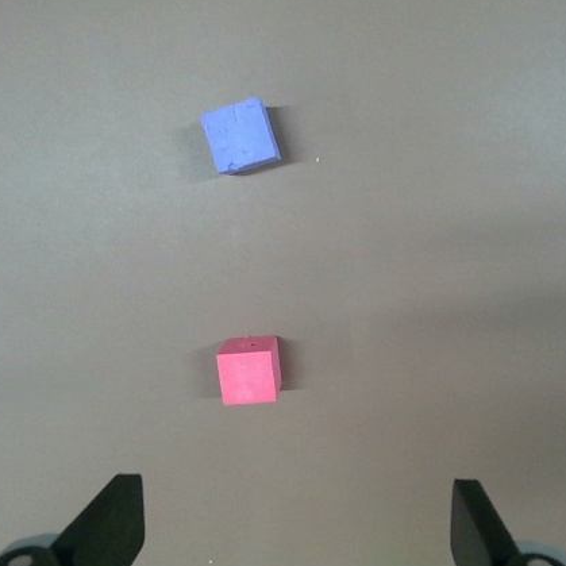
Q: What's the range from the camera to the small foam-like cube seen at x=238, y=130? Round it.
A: The small foam-like cube seen at x=238, y=130 sits about 51 cm away.
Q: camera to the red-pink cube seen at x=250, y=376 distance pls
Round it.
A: 57 cm from the camera.
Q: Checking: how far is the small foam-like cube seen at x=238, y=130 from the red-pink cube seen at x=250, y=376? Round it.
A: Roughly 26 cm.
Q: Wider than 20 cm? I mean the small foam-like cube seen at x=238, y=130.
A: Nope.
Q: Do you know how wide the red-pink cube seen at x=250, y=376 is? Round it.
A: 6 cm, roughly.
